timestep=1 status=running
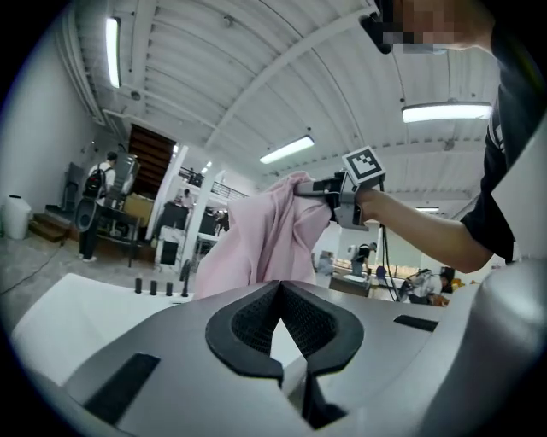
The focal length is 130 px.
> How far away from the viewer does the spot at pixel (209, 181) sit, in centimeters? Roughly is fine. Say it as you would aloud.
Two hundred seventy-eight centimetres
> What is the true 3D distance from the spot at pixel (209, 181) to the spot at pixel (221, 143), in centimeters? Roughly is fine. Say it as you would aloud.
Ninety-three centimetres
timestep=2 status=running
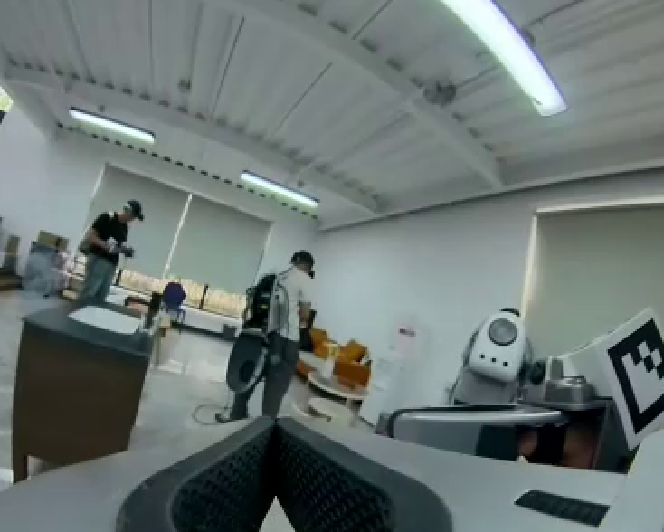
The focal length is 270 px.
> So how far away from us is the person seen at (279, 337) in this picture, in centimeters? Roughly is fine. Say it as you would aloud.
One hundred eighty-five centimetres
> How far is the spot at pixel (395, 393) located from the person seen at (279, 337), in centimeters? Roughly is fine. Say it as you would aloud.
One hundred seventy-nine centimetres
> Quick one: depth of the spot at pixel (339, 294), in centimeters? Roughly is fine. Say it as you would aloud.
Four hundred sixty-six centimetres
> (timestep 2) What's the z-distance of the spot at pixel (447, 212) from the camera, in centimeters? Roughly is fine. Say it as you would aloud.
Three hundred thirty-seven centimetres
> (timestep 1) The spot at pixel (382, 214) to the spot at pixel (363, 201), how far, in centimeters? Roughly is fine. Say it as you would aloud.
Five centimetres
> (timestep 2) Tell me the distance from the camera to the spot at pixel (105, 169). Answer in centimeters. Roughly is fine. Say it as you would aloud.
Three hundred seventy-nine centimetres
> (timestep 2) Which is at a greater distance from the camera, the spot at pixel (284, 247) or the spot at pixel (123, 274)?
The spot at pixel (284, 247)
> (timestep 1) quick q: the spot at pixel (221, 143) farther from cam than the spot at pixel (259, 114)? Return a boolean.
True
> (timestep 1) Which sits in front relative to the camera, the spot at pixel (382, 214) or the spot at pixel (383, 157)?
The spot at pixel (382, 214)
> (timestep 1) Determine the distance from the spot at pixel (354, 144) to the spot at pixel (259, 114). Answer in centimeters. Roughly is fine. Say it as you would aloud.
One hundred sixty-nine centimetres
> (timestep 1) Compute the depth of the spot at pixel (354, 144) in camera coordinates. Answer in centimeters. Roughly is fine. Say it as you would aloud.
One hundred ninety centimetres
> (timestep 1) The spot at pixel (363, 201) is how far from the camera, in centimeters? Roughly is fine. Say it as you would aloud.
Twenty-three centimetres
